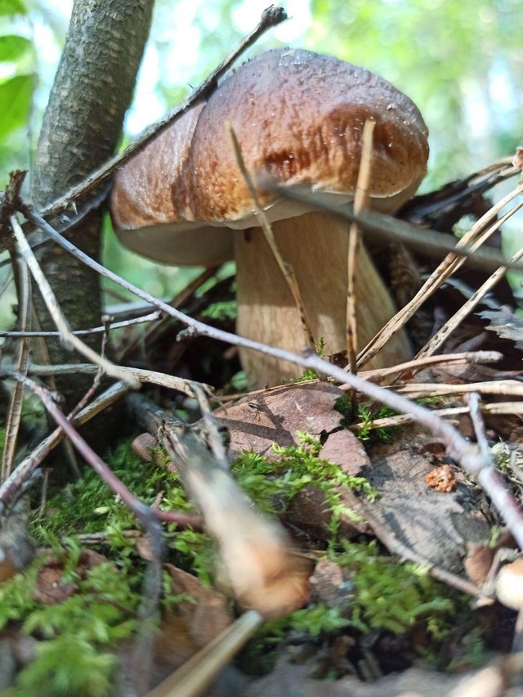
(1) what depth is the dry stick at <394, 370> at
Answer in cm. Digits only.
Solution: 16.5
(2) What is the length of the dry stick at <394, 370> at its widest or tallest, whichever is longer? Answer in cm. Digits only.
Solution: 7.2
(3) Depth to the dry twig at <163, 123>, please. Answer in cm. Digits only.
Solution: 20.2
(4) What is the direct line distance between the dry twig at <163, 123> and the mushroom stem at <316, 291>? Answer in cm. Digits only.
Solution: 7.6
